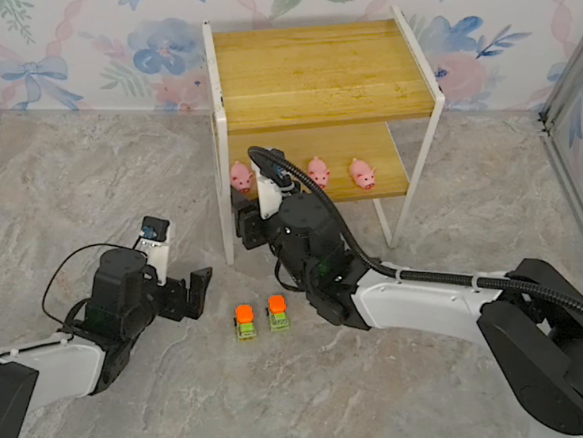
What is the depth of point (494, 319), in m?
0.50
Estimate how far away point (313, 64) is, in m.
0.83
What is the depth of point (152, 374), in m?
0.89
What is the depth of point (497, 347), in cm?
51.0
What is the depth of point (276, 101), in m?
0.79
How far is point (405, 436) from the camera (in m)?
0.84
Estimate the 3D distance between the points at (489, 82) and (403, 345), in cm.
59.2
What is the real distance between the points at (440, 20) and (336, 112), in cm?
44.7
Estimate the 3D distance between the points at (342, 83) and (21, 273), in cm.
61.5
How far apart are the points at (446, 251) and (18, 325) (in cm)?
72.4
